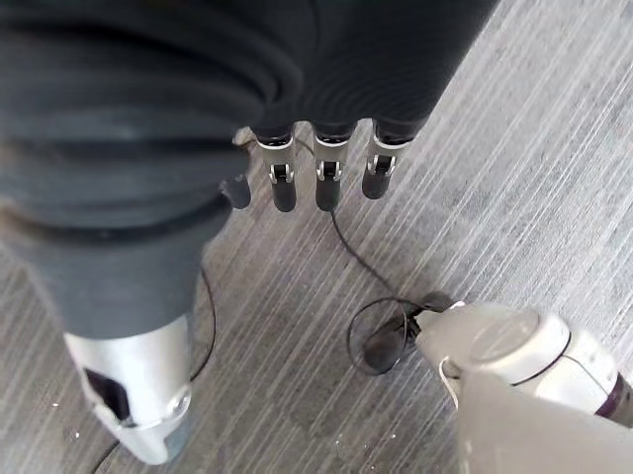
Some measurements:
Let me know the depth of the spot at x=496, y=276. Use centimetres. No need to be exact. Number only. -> 51
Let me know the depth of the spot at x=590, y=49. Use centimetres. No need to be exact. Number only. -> 49
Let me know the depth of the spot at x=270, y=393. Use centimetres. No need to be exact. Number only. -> 57
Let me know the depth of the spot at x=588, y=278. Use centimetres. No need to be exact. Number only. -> 49
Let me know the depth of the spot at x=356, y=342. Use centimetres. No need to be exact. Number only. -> 54
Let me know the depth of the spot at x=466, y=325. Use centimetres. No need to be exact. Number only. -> 35
